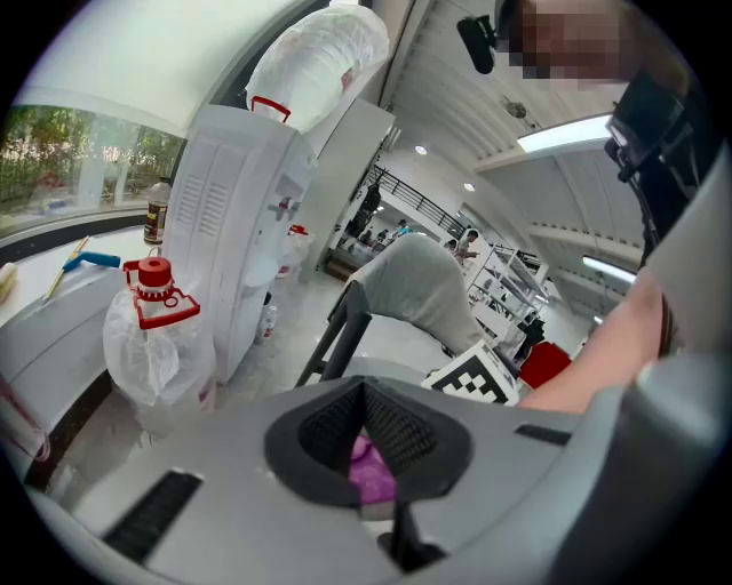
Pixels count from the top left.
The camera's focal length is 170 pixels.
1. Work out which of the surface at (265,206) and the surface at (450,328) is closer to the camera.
That's the surface at (265,206).
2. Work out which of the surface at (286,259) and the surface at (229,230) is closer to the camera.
That's the surface at (229,230).
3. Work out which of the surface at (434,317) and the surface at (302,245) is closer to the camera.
That's the surface at (434,317).
